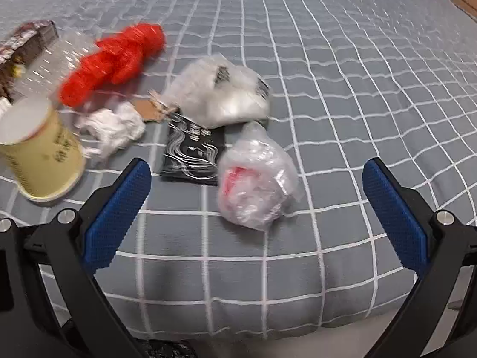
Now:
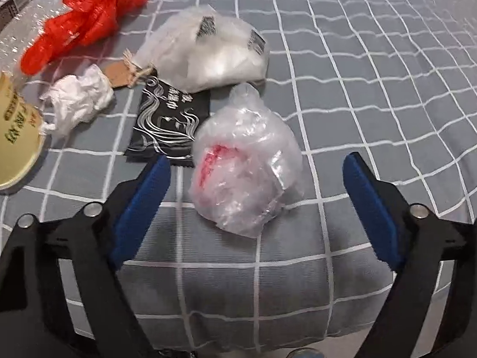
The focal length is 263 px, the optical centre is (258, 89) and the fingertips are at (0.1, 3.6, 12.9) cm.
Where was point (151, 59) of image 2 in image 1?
[175, 99]
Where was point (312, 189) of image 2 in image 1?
[306, 202]
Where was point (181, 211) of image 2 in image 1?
[207, 218]
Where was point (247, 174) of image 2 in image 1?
[259, 188]
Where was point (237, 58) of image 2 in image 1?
[247, 102]
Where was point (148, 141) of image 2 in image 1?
[177, 165]
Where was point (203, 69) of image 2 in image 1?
[220, 110]
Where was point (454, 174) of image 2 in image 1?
[426, 191]
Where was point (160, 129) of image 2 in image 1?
[186, 156]
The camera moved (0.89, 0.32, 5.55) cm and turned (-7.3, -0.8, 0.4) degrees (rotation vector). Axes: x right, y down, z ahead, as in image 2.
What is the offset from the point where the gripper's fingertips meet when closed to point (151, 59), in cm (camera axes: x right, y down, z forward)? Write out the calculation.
Same point in image 1: (175, 99)
Lens distortion: too large to triangulate
Estimated depth ~ 21.5 cm
Right of the camera ~ -9.4 cm
Down from the camera ~ -2.7 cm
Offset = (right, down, depth) - fingertips = (-9.4, -2.7, 21.5) - (0.1, 3.6, 12.9) = (-9.5, -6.3, 8.6) cm
Between the fingers? no
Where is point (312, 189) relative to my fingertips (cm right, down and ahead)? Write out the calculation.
Same point in image 1: (306, 202)
Lens distortion: too large to triangulate
Estimated depth ~ 16.3 cm
Right of the camera ~ 3.5 cm
Down from the camera ~ 6.6 cm
Offset = (right, down, depth) - fingertips = (3.5, 6.6, 16.3) - (0.1, 3.6, 12.9) = (3.4, 3.0, 3.4) cm
Between the fingers? no
